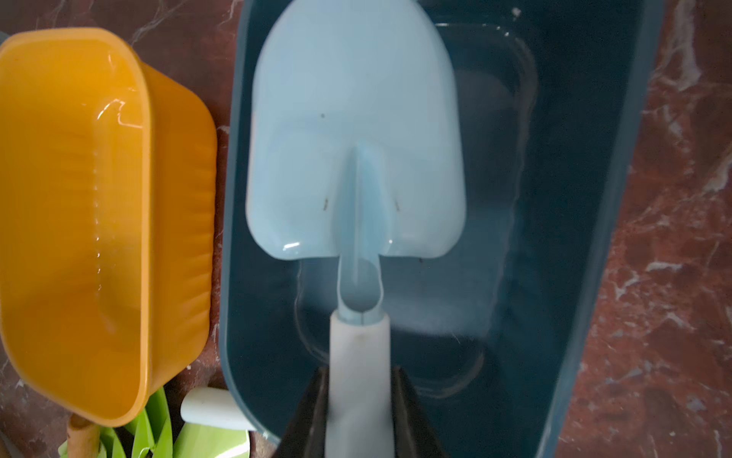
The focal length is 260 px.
Query: What's the camera's distance to point <326, 190>? Use a full sentence.
Result: The z-distance from the camera to point <326, 190> is 7.8 cm.
Query: What depth does the camera see point <600, 368> at? Use a full sentence.
Result: The camera is separated from point <600, 368> by 15.4 cm.
Query: Kindly provide the distance between point <315, 185> and point <375, 42>. Use a full sentence.
Result: The direct distance between point <315, 185> and point <375, 42> works out to 4.5 cm.
Query: Say which is nearer to the lens: point <504, 397> or point <375, 42>. Use a full sentence.
Result: Out of point <504, 397> and point <375, 42>, closest to the camera is point <375, 42>.
Query: Depth-wise, point <421, 433> or point <610, 41>: which comes first? Use a full sentence.
Result: Looking at point <421, 433> and point <610, 41>, the camera sits closer to point <421, 433>.
Query: How far off is point <326, 190> from point <610, 41>? Use a full sentence.
Result: distance from point <610, 41> to point <326, 190> is roughly 12.4 cm
